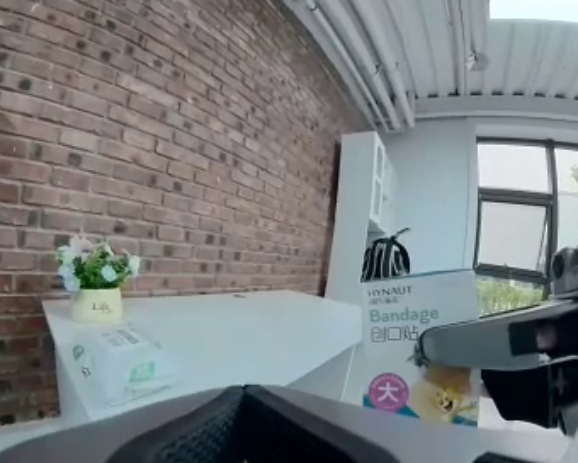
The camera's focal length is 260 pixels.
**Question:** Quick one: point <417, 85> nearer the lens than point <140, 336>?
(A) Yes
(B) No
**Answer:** B

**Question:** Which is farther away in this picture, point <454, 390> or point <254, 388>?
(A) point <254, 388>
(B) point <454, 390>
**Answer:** B

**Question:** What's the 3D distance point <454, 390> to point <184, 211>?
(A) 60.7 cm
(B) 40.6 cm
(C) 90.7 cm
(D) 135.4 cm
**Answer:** C

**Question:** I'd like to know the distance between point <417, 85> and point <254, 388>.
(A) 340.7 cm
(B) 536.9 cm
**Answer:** A

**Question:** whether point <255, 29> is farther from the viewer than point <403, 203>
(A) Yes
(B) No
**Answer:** B

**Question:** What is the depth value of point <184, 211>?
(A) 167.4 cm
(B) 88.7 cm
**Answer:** B

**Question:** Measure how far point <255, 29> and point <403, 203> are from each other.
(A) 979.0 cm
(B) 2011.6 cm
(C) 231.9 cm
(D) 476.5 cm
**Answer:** C

